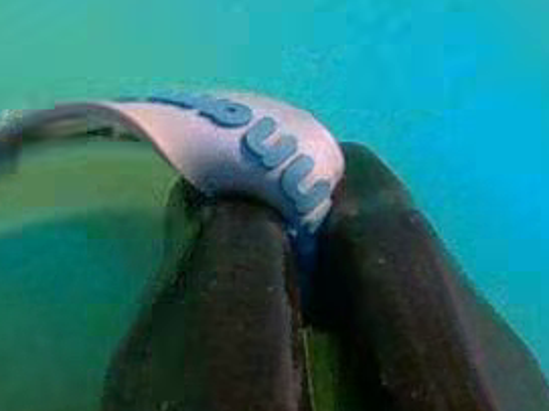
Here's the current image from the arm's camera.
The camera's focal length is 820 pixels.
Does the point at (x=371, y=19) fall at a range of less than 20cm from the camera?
yes
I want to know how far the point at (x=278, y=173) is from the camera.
8.2cm
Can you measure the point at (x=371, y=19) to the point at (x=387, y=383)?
6.4cm
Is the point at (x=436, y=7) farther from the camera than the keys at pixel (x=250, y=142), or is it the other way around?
the point at (x=436, y=7)
